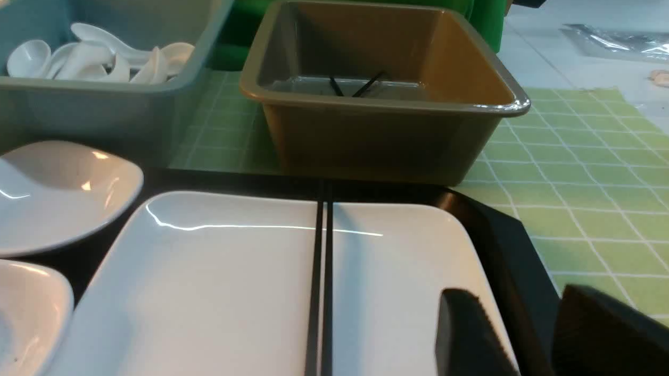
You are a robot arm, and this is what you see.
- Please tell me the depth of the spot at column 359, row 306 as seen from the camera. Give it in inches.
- 12 inches or so.
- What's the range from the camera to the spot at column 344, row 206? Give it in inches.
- About 14 inches from the camera.
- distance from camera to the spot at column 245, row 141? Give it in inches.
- Around 19 inches.
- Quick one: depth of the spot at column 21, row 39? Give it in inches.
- Looks like 20 inches.
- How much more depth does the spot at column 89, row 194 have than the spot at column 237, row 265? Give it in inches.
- 2 inches more distance.
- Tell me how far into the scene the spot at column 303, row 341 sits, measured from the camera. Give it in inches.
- That's 11 inches.
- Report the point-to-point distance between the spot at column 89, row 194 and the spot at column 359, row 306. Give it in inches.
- approx 9 inches
